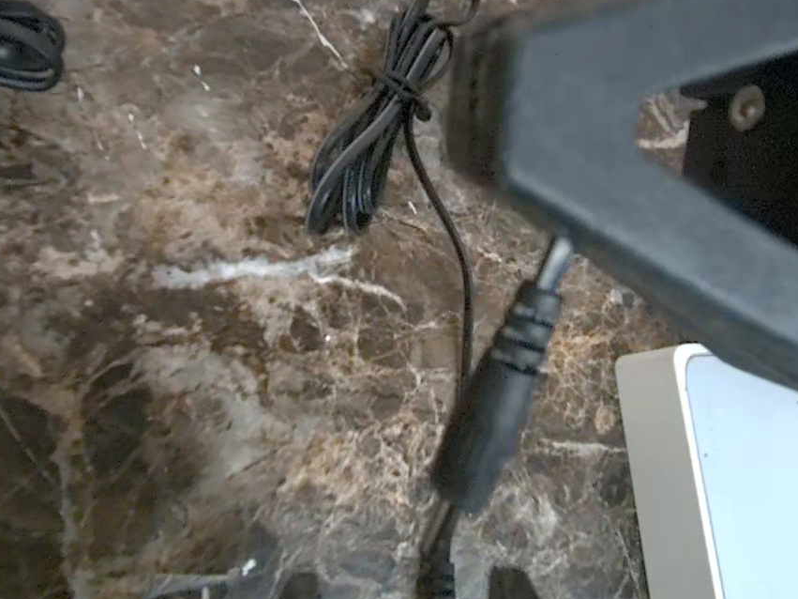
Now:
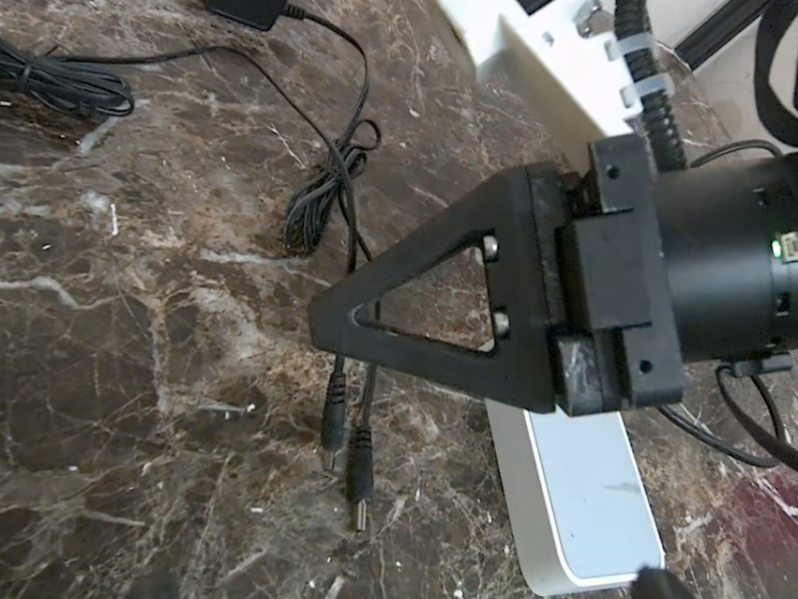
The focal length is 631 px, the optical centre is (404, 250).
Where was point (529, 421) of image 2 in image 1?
[705, 513]
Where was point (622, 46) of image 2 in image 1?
moved
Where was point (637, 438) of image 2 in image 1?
out of view
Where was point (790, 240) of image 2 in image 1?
out of view
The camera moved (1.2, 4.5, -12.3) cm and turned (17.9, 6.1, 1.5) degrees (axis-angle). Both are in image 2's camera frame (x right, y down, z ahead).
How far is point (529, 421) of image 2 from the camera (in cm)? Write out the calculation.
In image 1: (705, 513)
Lens distortion: small, but non-square pixels can throw off triangulation
Depth: about 27.1 cm
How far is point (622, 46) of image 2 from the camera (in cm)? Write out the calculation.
In image 1: it moved, so can't triangulate
Depth: about 20.8 cm
